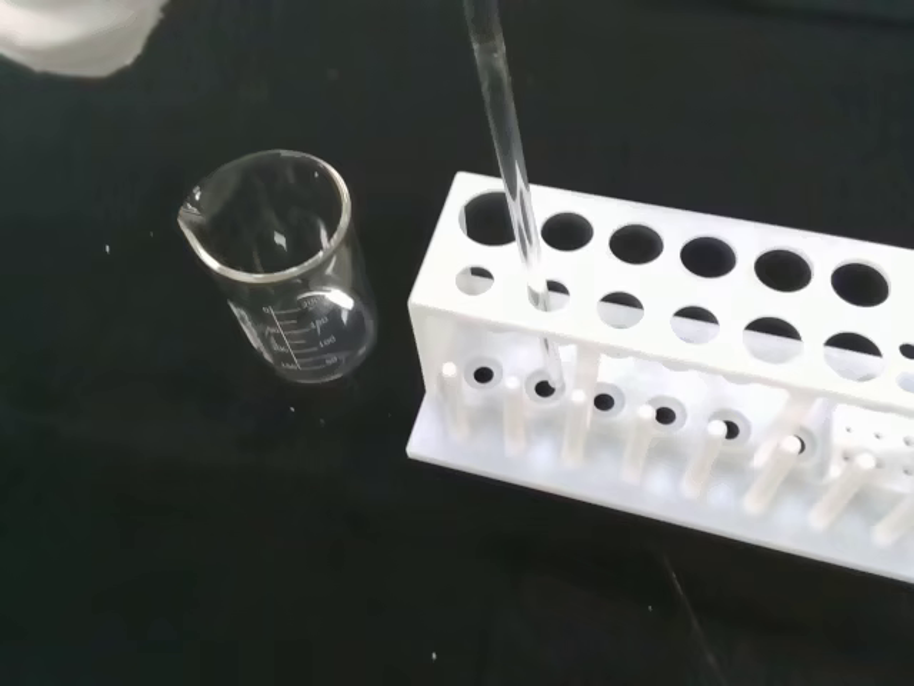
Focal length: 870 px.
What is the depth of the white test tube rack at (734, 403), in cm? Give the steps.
Real size ≈ 13.1 cm
Opposite edges: (648, 515), (702, 215)
Size in the image = √((702 − 648)² + (515 − 215)²) = 305 px
Distance = focal length × real size / size in the image = 870 × 13.1 / 305 = 37.4 cm
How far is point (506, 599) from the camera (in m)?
0.37
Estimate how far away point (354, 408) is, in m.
0.42
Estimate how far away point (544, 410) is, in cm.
40.8
